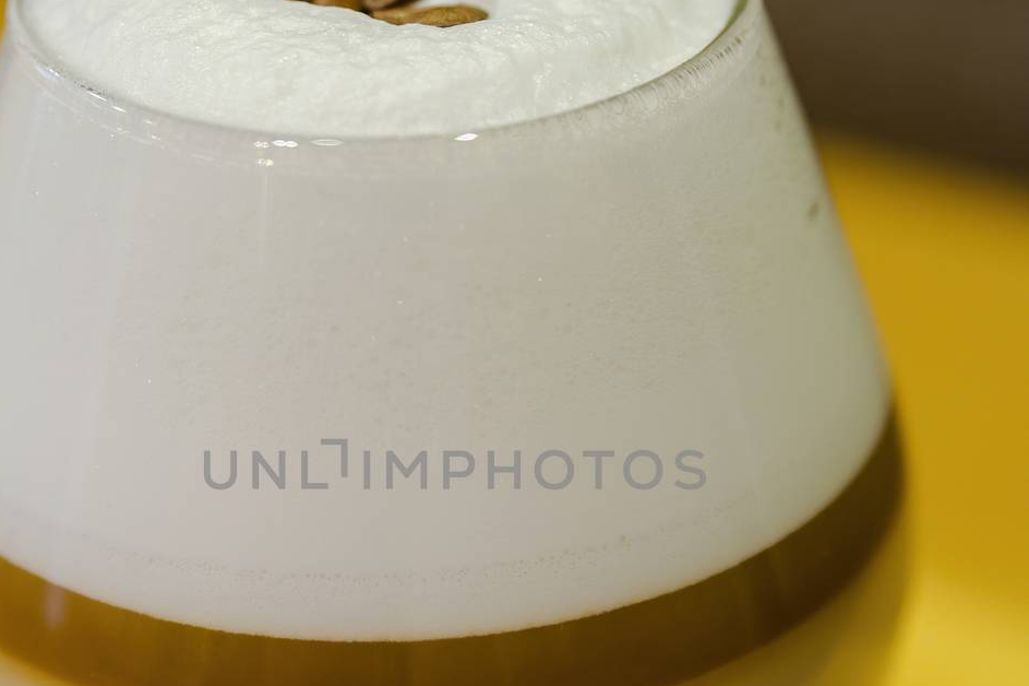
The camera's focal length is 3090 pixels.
The camera sees the white milk foam at (383, 323) at a depth of 23 centimetres.
The layered coffee drink at (397, 420) and the spot at pixel (724, 536) are 3 centimetres apart.
The scene depth at the glass rim is 23 centimetres.
